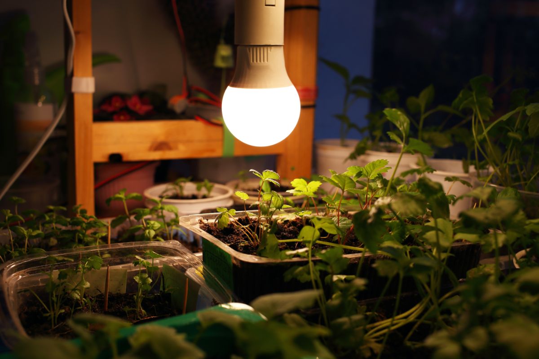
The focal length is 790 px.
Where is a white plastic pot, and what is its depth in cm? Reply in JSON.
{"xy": [190, 204], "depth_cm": 89.3}
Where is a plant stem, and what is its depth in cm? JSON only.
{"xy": [326, 243], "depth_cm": 62.4}
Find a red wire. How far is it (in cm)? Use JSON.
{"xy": [121, 174], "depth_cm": 102.1}
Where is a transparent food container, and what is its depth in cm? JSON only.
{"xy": [272, 270], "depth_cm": 61.7}
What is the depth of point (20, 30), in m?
1.05
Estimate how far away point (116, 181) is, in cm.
102.0
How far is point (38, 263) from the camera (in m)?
0.68
